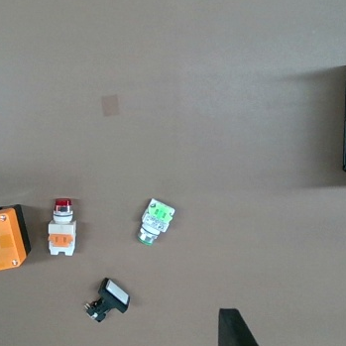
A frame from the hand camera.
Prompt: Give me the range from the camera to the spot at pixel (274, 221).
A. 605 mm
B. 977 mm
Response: A.

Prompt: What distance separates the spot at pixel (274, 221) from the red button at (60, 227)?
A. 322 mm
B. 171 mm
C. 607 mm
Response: A.

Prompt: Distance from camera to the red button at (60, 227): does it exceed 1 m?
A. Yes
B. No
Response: B.

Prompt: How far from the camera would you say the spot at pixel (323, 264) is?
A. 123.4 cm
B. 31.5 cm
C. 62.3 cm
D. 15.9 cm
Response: C.

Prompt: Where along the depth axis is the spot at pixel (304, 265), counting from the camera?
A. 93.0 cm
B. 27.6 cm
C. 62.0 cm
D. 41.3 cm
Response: C.

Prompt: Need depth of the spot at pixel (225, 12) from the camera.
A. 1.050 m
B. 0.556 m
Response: B.

